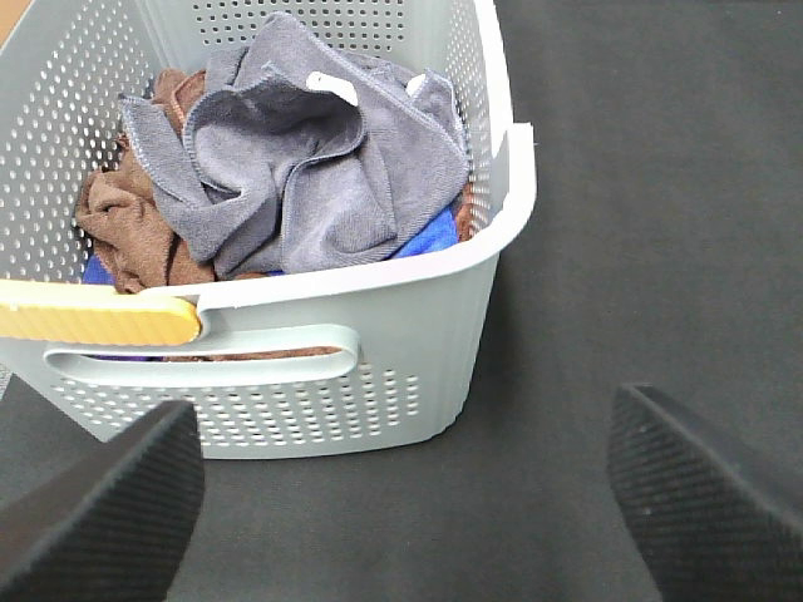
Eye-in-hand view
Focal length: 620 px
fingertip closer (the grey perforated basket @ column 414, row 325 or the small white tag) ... The grey perforated basket.
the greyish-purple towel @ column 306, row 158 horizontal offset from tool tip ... Left: 5.8 centimeters.
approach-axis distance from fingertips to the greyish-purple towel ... 32.2 centimeters.
